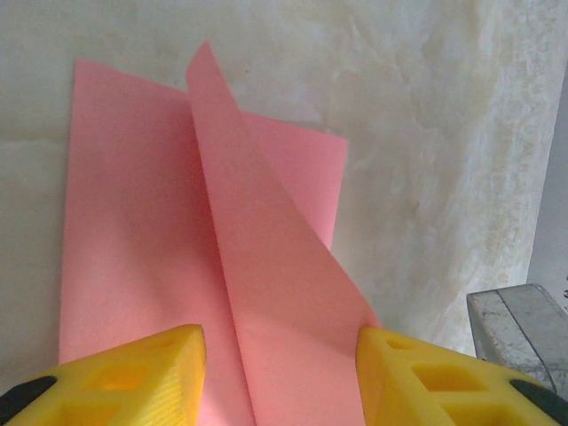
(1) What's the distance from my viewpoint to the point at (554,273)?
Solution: 514 mm
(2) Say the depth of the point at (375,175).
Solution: 168 mm
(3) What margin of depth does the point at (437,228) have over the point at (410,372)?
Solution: 163 mm
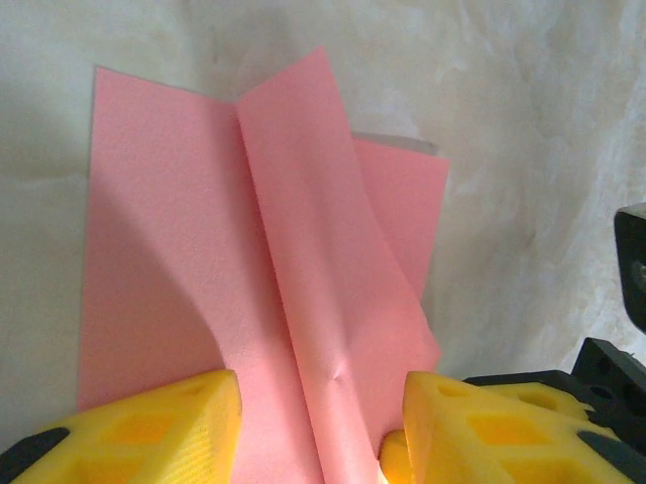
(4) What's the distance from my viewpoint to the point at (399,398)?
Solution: 139 mm
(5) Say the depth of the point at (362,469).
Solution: 130 mm
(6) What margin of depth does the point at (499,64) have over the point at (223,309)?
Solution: 51 mm
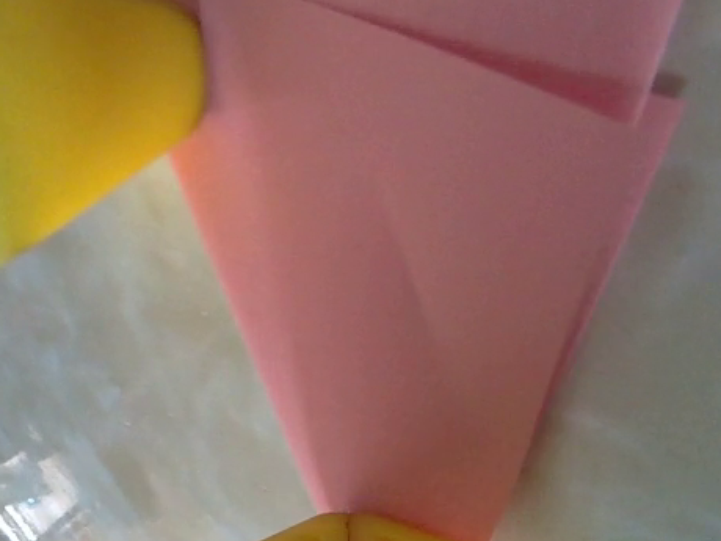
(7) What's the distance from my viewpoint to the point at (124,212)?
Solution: 118 mm
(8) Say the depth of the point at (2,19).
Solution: 62 mm
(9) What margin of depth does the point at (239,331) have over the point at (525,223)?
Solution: 38 mm
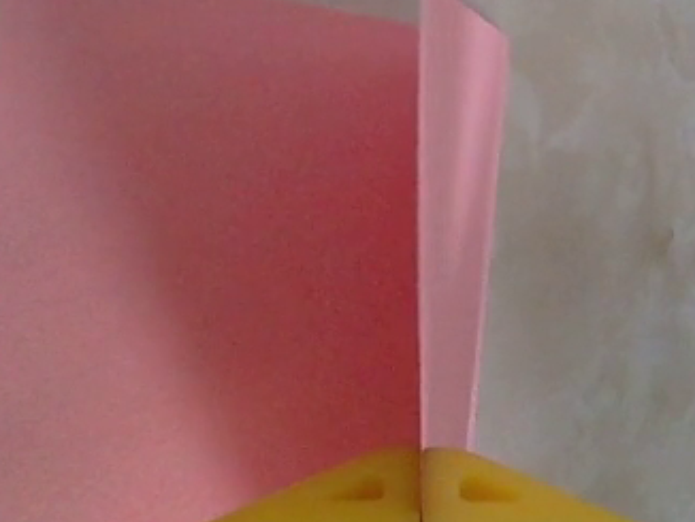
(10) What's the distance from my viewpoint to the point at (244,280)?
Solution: 129 mm
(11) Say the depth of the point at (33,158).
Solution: 103 mm
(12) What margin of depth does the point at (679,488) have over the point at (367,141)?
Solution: 121 mm
